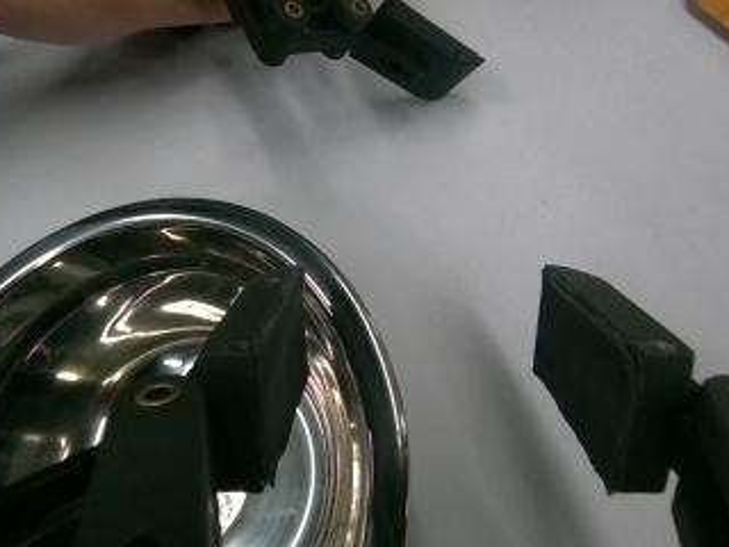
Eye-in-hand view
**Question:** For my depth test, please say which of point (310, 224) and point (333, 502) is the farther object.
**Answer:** point (310, 224)

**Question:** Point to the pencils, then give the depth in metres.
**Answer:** no pencils visible

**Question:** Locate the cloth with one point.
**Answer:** can't see any cloth

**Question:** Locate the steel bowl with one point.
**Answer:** (80, 340)

